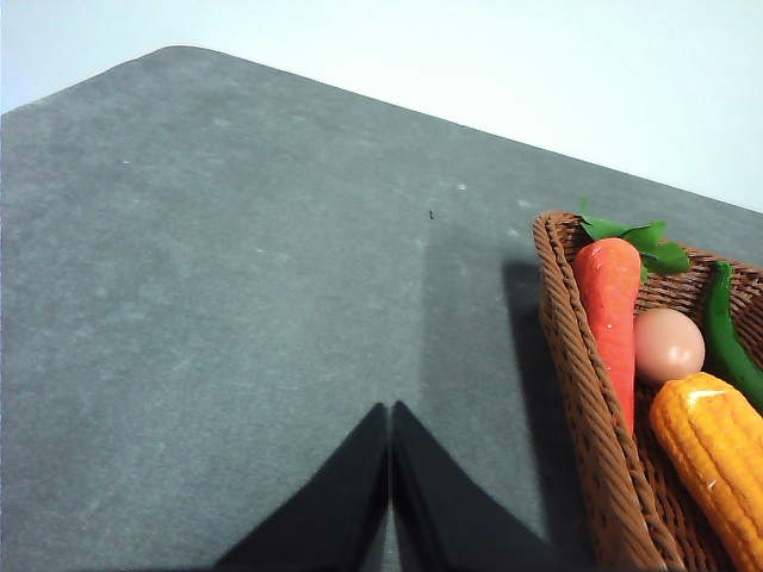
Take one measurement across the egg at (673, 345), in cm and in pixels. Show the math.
Physical size: about 3.9 cm
Endpoints: (635, 347), (703, 344)
Apparent size = sqrt((703 - 635)^2 + (347 - 344)^2) = 68 px
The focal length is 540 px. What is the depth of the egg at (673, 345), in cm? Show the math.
Distance = focal length * physical size / apparent size = 540 * 3.9 / 68 = 31.0 cm
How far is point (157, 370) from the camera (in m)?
0.268
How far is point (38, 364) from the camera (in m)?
0.253
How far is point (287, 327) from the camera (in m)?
0.317
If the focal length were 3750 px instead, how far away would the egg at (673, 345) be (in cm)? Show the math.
Distance = focal length * physical size / apparent size = 3750 * 3.9 / 68 = 215.1 cm
